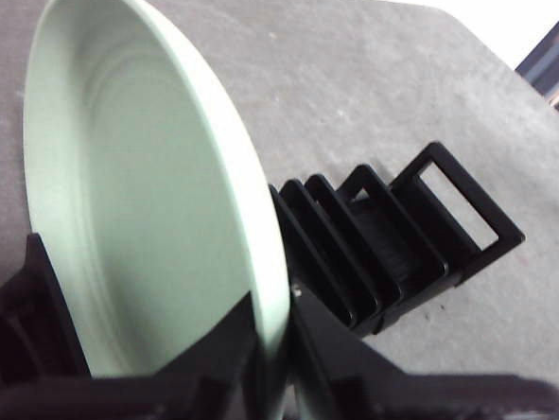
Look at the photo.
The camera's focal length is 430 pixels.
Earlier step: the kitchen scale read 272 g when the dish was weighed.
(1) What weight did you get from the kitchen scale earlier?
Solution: 272 g.
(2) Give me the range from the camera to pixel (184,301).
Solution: about 17.6 cm
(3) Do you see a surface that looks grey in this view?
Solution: Yes, it does.
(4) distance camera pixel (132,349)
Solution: about 21.4 cm
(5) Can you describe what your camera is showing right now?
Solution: A pale green plate is held up on edge by the black gripper, with a black slotted rack behind it on a grey surface.
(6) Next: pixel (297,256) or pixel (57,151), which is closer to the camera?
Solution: pixel (57,151)
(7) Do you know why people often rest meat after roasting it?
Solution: So it keeps more of its juices.
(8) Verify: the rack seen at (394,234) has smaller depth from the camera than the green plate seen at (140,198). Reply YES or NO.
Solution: NO
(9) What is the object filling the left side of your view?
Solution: A pale green plate.
